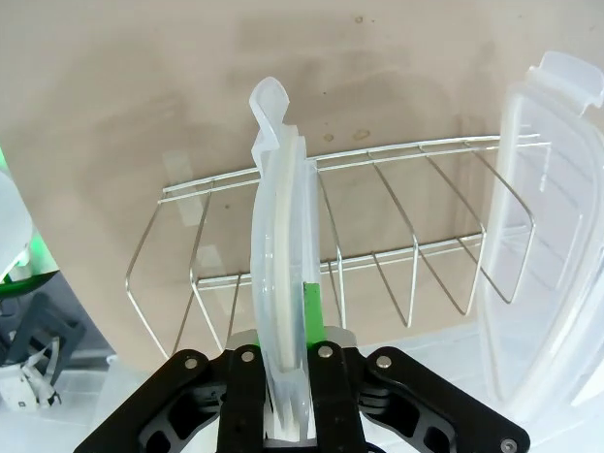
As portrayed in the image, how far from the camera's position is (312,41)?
0.202m

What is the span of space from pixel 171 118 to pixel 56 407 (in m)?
2.078

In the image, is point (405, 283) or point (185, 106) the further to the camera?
point (405, 283)

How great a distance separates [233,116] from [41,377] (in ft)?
5.643

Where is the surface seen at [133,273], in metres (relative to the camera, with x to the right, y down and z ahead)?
(-0.150, 0.041, 0.288)

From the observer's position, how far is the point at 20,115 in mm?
210

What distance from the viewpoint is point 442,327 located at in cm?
33.0

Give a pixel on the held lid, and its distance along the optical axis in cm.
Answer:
[276,238], 10.8 cm

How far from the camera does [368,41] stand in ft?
0.662

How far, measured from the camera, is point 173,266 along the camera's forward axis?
284 mm

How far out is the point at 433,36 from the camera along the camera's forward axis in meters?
0.198

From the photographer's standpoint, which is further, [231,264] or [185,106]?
[231,264]

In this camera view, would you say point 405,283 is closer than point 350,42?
No

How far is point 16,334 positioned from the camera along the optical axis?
1.339 meters

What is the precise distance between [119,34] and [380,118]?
0.620ft

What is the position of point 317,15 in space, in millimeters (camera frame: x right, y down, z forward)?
(9, -132, 194)

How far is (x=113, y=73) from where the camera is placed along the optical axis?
20.5 centimetres

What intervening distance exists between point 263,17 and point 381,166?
130mm
